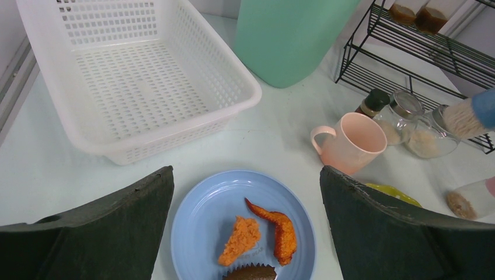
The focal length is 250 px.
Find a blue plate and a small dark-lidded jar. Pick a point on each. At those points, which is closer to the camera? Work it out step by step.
Blue plate: at (210, 207), depth ≈ 36.4 cm
Small dark-lidded jar: at (377, 100), depth ≈ 47.1 cm
Comparison: 36.4 < 47.1
Closer to the camera: blue plate
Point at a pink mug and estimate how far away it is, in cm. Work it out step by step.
Pixel: (346, 140)
Edge pixels: (320, 158), (379, 126)
Size in the image = sqrt((379 - 320)^2 + (158 - 126)^2) = 67 px
Actual size ≈ 11.6 cm
Depth = focal length * actual size / size in the image = 250 * 11.6 / 67 = 43.3 cm
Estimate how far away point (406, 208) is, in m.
0.084
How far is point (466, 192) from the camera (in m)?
0.473
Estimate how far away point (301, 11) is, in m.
0.421
